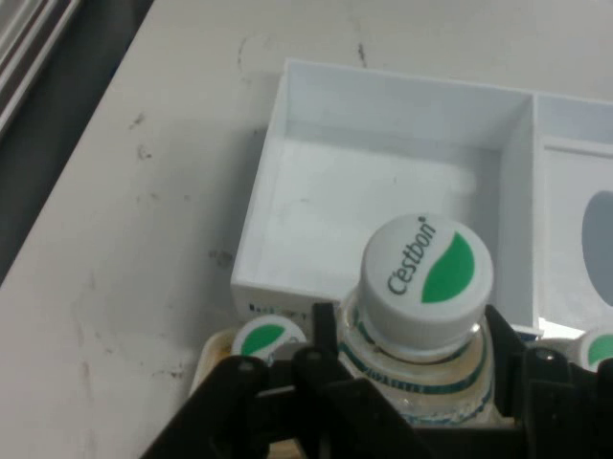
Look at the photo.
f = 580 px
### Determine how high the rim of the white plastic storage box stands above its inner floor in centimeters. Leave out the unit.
7.5

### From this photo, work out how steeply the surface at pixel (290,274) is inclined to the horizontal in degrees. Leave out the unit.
1

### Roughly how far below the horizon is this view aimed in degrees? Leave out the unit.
63

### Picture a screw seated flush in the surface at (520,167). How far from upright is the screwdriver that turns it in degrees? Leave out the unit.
89

